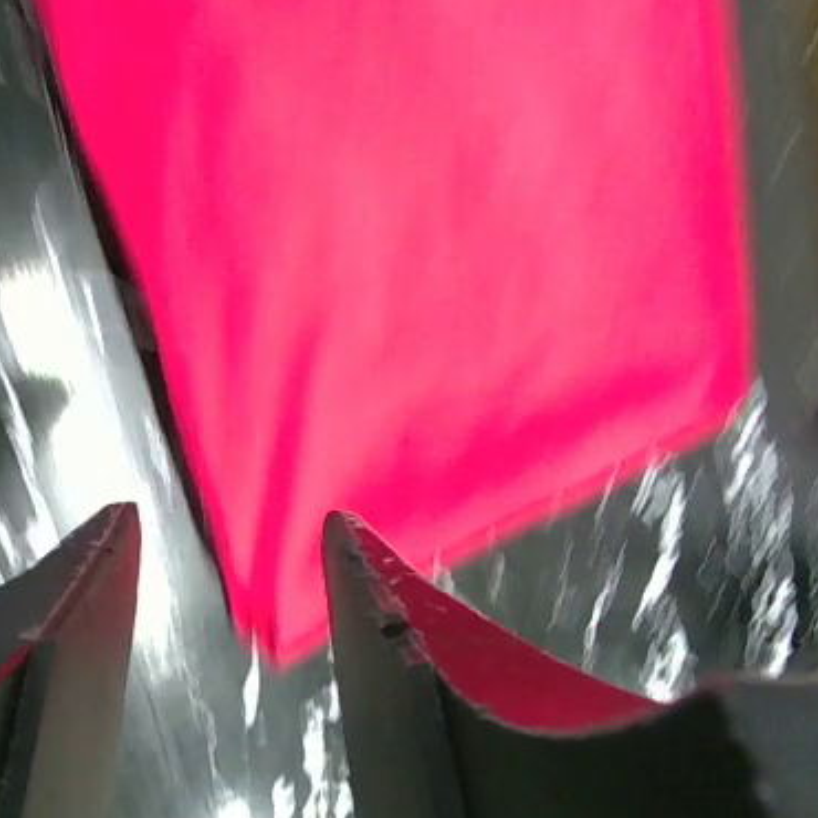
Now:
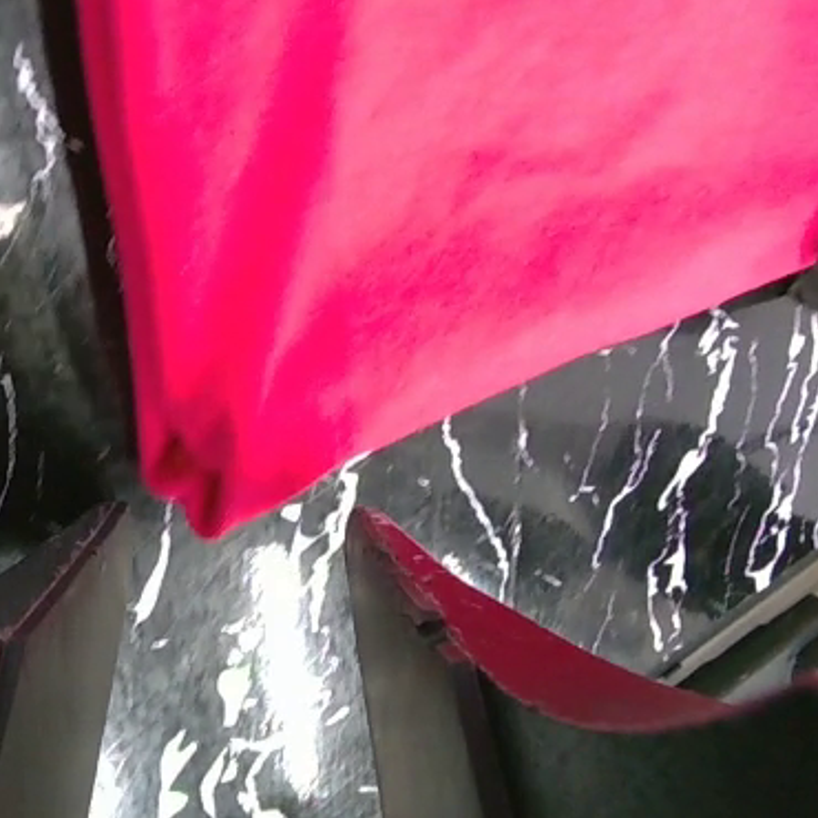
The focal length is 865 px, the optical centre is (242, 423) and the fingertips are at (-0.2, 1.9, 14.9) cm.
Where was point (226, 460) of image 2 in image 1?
[274, 608]
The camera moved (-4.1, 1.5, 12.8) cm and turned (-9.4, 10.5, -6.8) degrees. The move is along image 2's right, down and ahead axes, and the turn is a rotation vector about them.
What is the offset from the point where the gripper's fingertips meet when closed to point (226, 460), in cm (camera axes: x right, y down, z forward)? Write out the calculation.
Same point in image 1: (274, 608)
Lens distortion: small
Without the rotation = (274, 608) rotated by (9.4, -10.5, 6.8) degrees = (102, 458)
Parallax in x = 102 - 226 = -124 px
Pixels from centre = 102 - 242 = -140 px
Depth = (focal length · move right - pixels from centre · move ahead) / parallax = (865 · (-4.1) - (-140) · 12.8) / (-124) = (-3546.5 - (-1792)) / (-124) = -1754.5 / (-124) = 14.1 cm
Right of the camera = (x - centre x) · depth / focal length = (226 - 242) · 14.1 / 865 = -0.3 cm
Down from the camera = (y - centre y) · depth / focal length = (460 - 423) · 14.1 / 865 = 0.6 cm
Offset = (right, down, depth) - fingertips = (-0.3, 0.6, 14.1) - (-0.2, 1.9, 14.9) = (-0.1, -1.3, -0.8) cm
Between the fingers? maybe
